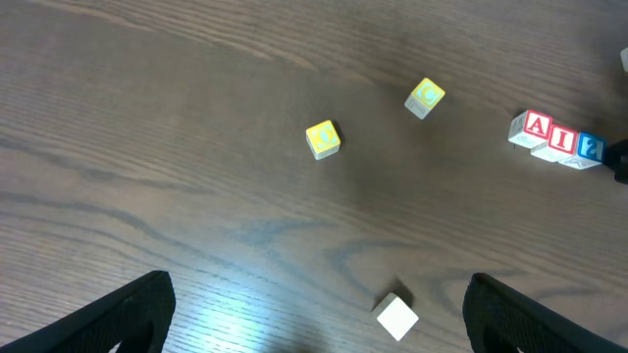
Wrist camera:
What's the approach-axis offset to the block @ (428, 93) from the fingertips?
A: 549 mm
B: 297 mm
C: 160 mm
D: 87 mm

B: 297 mm

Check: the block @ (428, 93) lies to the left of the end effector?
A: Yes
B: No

B: No

